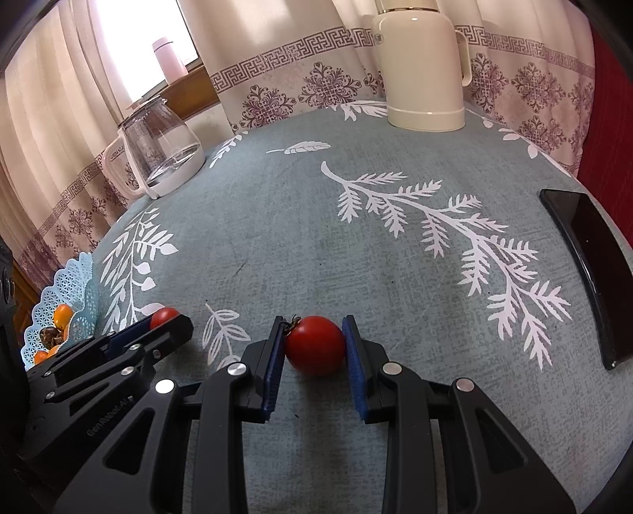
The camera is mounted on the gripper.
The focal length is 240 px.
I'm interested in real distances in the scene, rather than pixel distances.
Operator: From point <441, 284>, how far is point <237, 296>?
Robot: roughly 5.5 inches
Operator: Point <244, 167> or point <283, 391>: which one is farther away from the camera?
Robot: point <244, 167>
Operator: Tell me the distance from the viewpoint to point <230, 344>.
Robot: roughly 5.7 inches
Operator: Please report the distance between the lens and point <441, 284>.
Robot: roughly 5.1 inches
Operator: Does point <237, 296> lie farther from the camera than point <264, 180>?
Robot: no
